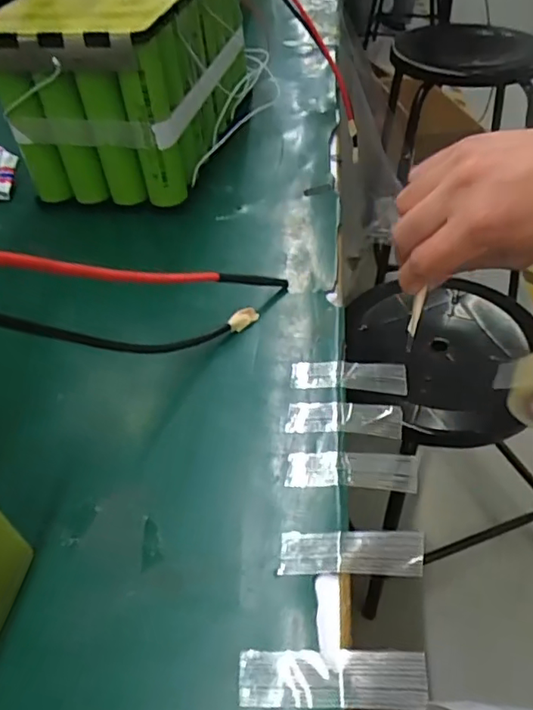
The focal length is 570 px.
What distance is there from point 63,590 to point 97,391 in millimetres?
121

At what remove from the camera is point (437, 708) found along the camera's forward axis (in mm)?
383

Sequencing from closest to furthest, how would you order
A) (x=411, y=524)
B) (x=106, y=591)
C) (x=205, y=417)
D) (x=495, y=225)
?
(x=106, y=591) → (x=495, y=225) → (x=205, y=417) → (x=411, y=524)

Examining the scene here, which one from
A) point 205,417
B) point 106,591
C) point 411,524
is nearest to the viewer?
point 106,591

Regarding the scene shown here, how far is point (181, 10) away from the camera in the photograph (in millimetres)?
445

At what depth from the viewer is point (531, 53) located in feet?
3.454

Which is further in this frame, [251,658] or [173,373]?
[173,373]

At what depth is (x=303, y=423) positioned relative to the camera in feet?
1.059

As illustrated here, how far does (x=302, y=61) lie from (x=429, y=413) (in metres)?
0.493

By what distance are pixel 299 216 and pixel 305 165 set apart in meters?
0.079

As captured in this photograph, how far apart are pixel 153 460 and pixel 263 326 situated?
0.119 meters

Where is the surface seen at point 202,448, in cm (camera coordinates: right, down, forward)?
(-3.5, 5.2, 31.8)

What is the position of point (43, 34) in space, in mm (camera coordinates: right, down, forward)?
(-154, -222, 404)

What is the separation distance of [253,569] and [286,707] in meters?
0.058

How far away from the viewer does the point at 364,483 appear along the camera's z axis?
0.960 ft

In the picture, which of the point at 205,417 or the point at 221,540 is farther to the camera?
the point at 205,417

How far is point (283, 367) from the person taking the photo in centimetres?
35.5

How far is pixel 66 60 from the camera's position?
414 millimetres

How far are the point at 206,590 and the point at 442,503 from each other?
88.7 cm

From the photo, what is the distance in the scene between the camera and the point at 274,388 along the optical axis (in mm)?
345

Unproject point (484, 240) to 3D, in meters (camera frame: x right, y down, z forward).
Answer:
(0.120, -0.063, 0.309)

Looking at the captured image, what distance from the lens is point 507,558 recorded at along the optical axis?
3.298ft

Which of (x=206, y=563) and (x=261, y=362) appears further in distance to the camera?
(x=261, y=362)
